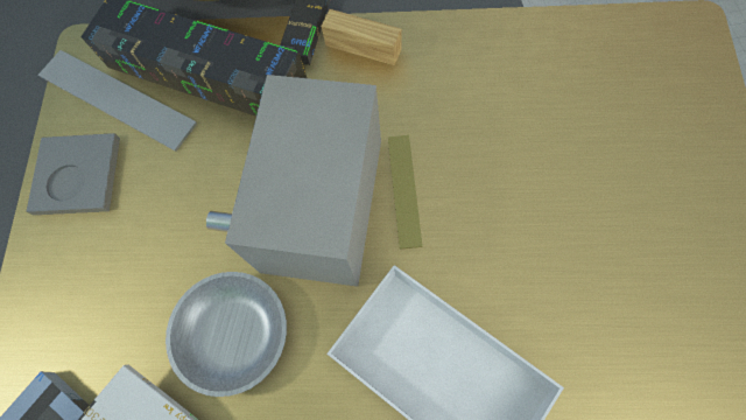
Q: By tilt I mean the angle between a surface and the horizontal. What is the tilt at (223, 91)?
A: roughly 90 deg
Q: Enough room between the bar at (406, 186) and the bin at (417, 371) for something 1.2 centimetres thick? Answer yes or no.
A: yes
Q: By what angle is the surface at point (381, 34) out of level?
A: roughly 1 deg
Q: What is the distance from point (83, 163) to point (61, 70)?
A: roughly 9.9 centimetres
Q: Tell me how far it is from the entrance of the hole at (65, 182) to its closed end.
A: roughly 0.3 centimetres
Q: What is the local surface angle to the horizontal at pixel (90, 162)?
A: roughly 0 deg
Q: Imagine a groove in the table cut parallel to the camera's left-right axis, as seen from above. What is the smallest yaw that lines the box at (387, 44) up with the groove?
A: roughly 21 deg
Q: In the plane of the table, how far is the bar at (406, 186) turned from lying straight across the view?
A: roughly 85 deg
